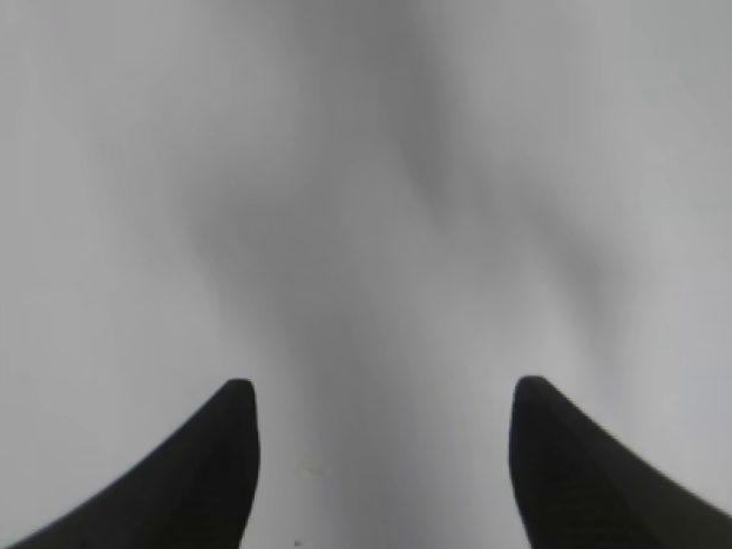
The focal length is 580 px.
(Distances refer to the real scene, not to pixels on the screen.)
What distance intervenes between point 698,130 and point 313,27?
4.82 inches

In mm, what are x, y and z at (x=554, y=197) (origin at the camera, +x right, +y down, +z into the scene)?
(60, -24, 183)

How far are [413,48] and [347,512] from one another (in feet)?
0.534

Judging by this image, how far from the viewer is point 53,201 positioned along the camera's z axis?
0.694ft

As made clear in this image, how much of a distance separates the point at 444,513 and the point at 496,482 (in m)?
0.022

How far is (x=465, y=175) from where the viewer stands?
186 mm

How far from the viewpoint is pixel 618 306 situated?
0.186 m

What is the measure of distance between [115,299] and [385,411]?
0.350 ft

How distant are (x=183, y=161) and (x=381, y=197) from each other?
71 mm

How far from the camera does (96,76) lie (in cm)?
20.0

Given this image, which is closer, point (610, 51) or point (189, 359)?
point (610, 51)

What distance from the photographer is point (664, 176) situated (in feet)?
0.578

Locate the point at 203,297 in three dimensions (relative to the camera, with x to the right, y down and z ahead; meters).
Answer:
(-0.058, 0.008, 0.209)

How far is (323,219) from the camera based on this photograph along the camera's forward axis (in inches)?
7.73

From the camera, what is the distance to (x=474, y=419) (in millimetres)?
201

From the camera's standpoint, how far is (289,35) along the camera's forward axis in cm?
18.6

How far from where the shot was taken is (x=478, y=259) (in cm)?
19.0

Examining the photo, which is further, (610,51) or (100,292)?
(100,292)

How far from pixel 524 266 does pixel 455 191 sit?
0.033 m

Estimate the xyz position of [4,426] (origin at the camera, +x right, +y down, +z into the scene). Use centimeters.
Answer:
(-14.2, 5.9, 23.1)
